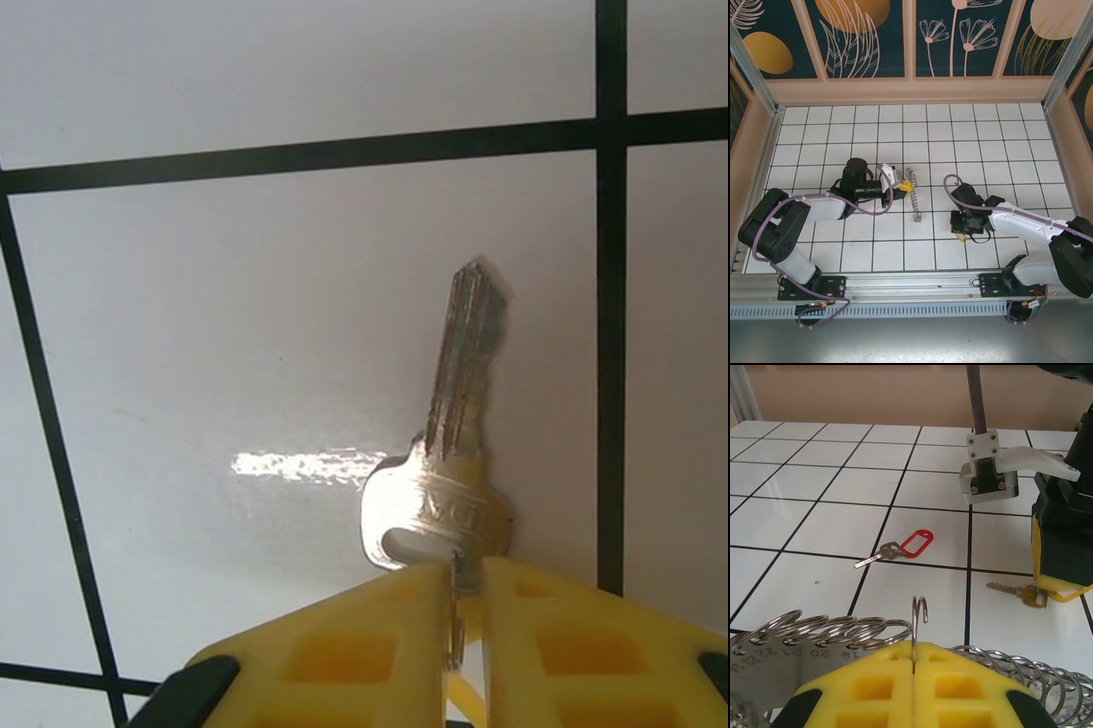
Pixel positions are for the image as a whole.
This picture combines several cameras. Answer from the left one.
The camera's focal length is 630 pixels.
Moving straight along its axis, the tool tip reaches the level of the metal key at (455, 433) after 14 millimeters.
